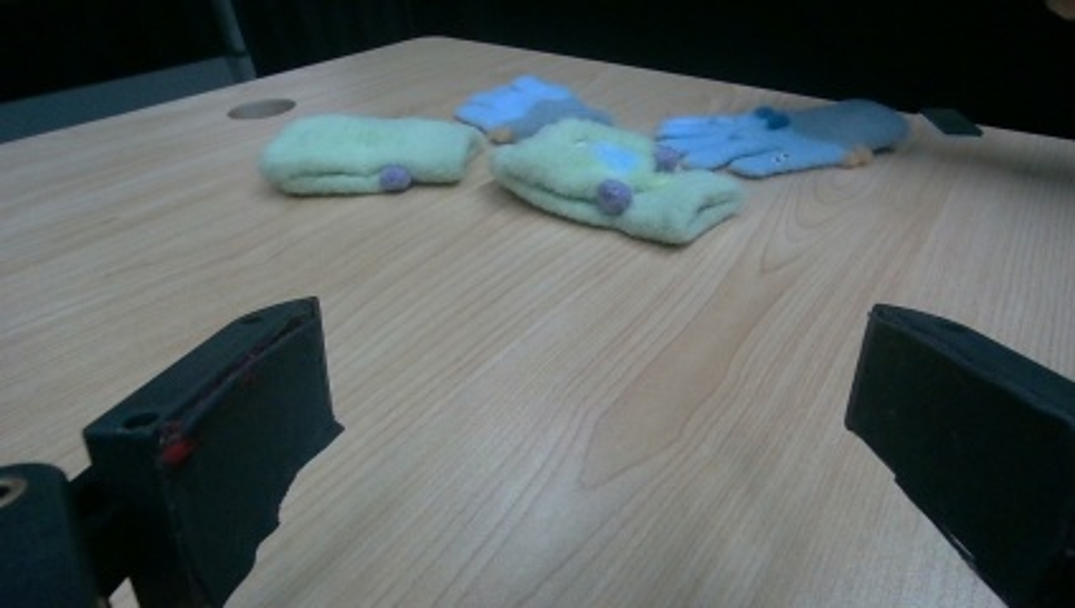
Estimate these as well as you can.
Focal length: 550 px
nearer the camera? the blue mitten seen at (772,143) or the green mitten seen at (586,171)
the green mitten

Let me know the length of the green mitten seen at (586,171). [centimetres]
11.8 centimetres

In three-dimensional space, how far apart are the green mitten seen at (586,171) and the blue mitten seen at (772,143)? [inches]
4.9 inches

